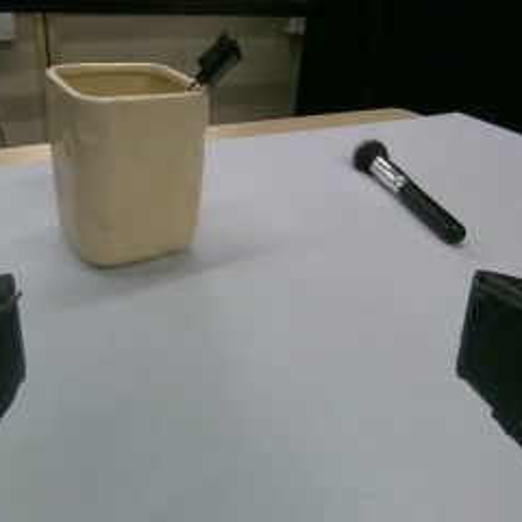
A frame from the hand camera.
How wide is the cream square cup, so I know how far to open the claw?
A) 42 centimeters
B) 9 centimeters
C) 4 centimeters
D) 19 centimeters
B
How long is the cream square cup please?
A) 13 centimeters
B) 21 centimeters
A
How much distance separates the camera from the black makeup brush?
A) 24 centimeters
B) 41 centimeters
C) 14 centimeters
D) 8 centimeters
B
